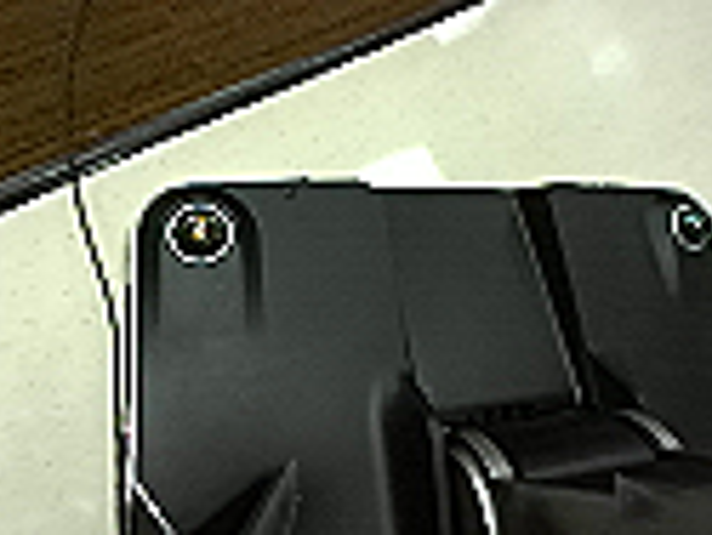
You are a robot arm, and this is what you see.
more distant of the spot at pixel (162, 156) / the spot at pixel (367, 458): the spot at pixel (162, 156)
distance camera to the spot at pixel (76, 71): 70.2 centimetres
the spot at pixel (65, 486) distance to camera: 60.8 centimetres
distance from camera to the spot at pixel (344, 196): 48.8 centimetres
